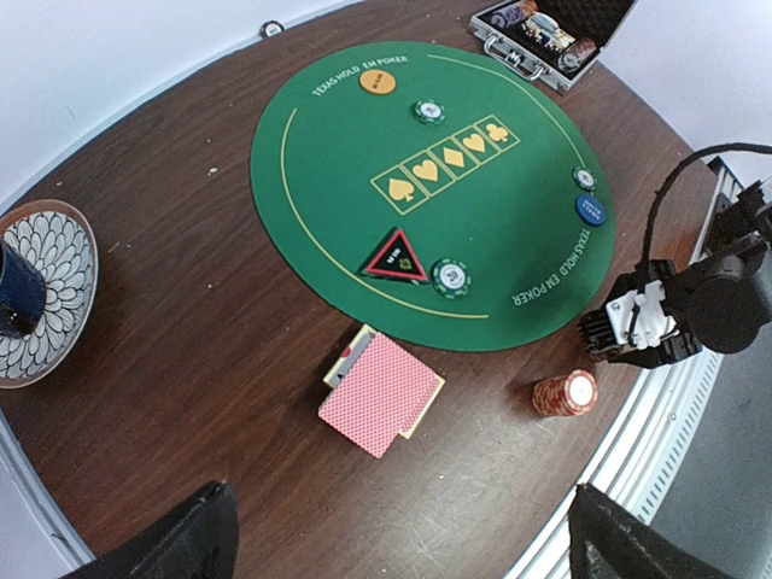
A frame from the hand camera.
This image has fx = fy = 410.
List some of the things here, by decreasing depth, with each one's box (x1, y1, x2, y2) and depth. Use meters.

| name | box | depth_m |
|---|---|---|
| stack of poker chips | [557, 37, 597, 72] | 0.598 |
| green poker chip | [573, 168, 596, 192] | 0.514 |
| orange round button | [359, 70, 397, 95] | 0.500 |
| blue round button | [575, 194, 607, 227] | 0.495 |
| green poker chip | [413, 100, 445, 124] | 0.486 |
| green poker mat | [251, 42, 615, 352] | 0.482 |
| green poker chip | [432, 258, 472, 299] | 0.415 |
| black triangular all-in button | [364, 229, 428, 283] | 0.406 |
| red playing card | [400, 368, 444, 438] | 0.358 |
| stack of poker chips | [532, 370, 598, 417] | 0.342 |
| red playing card | [318, 334, 437, 458] | 0.337 |

